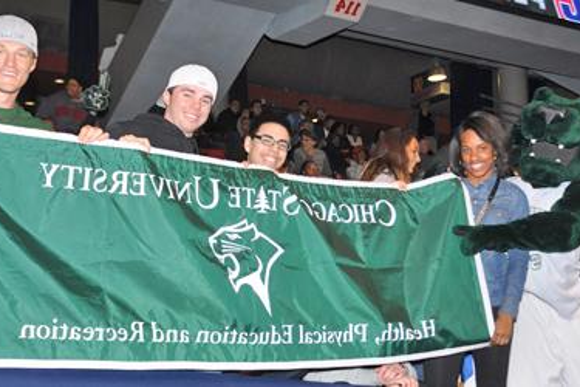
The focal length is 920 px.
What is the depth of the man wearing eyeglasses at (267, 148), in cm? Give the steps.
Edge pixels: (270, 118), (270, 169)
True span ≈ 22.8 cm
Span in the image = 169 - 118 = 51 px
Depth = focal length * true span / span in the image = 920 * 22.8 / 51 = 411.3 cm
